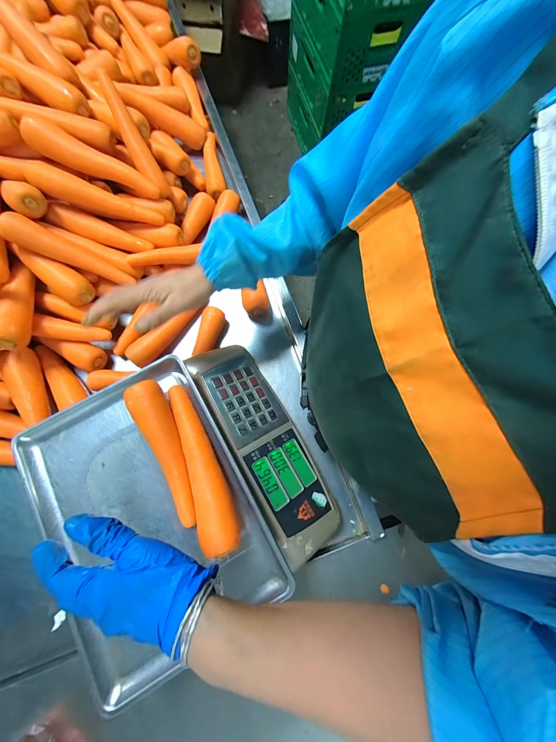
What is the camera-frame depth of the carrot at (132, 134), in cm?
47.8
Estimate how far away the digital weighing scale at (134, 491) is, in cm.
38.0
